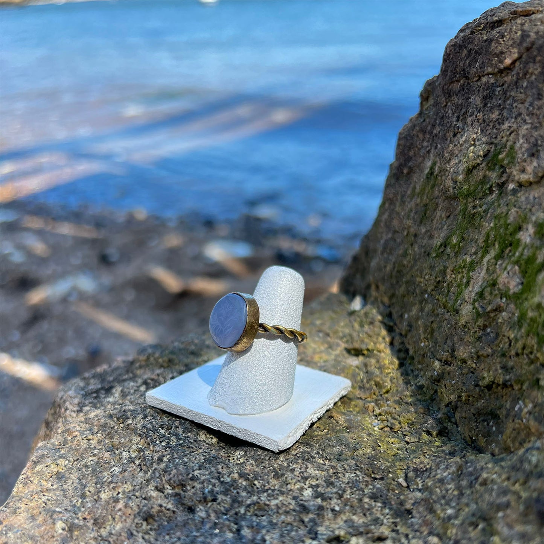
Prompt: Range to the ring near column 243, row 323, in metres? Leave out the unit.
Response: 0.247

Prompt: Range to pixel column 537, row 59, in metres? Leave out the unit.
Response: 0.236

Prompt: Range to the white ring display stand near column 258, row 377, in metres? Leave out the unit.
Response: 0.253

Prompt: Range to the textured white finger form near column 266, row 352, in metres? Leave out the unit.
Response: 0.256

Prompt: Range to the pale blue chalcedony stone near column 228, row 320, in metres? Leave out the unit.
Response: 0.251

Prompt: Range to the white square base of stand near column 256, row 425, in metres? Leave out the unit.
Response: 0.247

